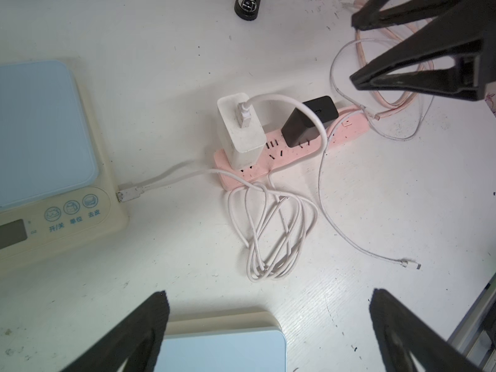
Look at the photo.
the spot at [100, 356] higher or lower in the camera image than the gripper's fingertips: Lower
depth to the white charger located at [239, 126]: 191 millimeters
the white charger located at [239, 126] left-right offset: Left 29 millimeters
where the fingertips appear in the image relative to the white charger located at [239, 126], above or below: Below
